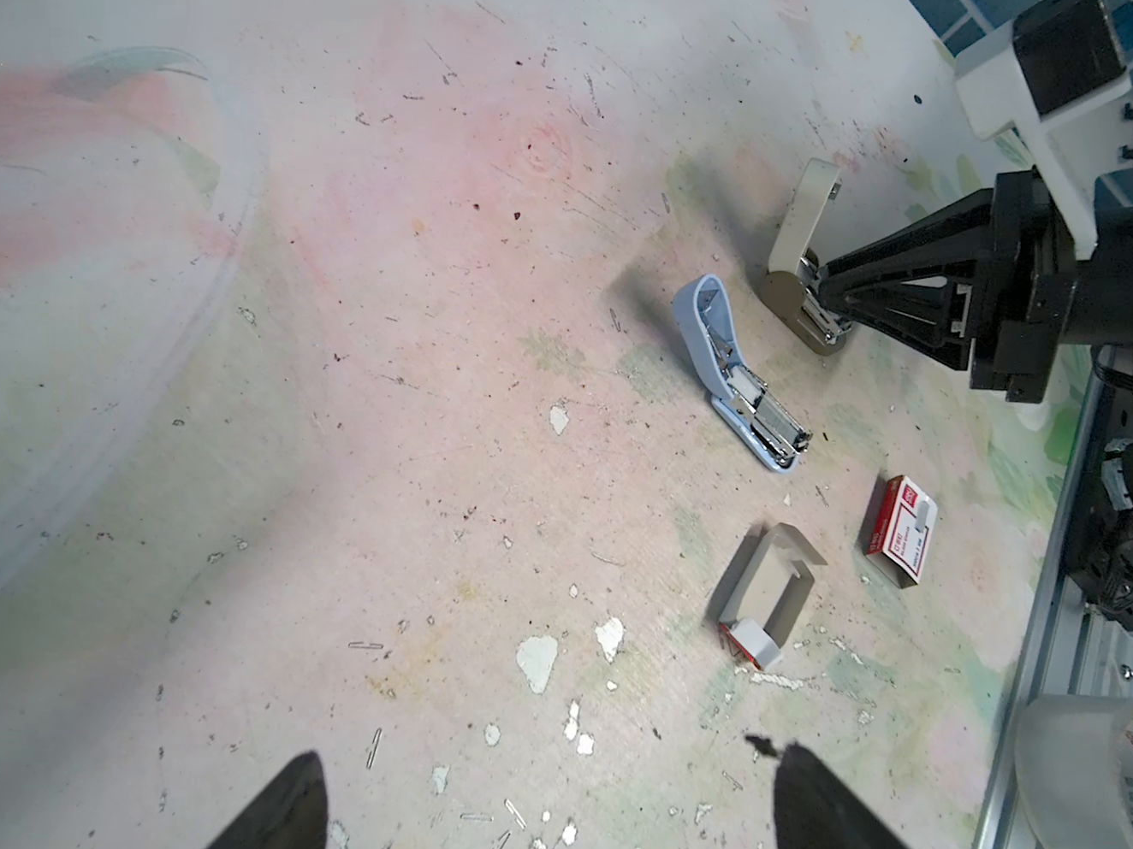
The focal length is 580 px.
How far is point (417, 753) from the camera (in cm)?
21.5
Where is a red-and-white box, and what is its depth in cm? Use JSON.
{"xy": [908, 514], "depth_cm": 32.9}
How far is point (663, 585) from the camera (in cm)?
27.1
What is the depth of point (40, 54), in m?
0.225
